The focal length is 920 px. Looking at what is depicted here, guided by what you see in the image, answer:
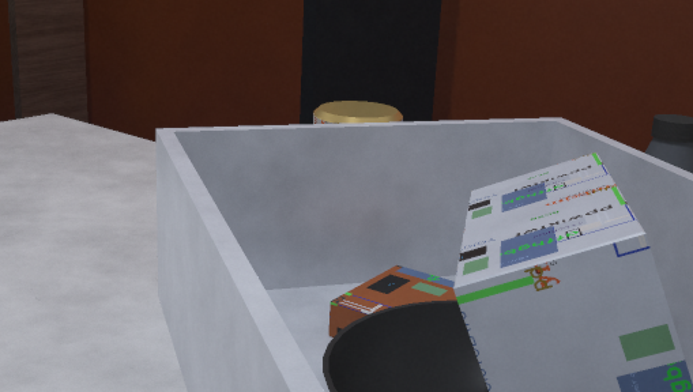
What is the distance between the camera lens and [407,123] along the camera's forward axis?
2.135ft

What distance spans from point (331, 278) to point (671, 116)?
26.3 centimetres

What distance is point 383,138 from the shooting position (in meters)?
0.64

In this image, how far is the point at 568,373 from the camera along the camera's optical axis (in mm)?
348

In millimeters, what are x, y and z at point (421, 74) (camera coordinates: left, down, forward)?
(-210, -342, 2597)

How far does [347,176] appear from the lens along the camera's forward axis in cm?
64.2

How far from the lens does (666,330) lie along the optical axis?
339mm

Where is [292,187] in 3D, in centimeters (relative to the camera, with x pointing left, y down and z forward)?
(3.7, -0.6, 63.2)

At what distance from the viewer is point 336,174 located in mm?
640

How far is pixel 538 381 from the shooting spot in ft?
1.15

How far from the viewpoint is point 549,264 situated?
341 mm

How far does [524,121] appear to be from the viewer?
673mm

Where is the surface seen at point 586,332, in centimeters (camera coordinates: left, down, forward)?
(-8.9, 5.1, 34.4)
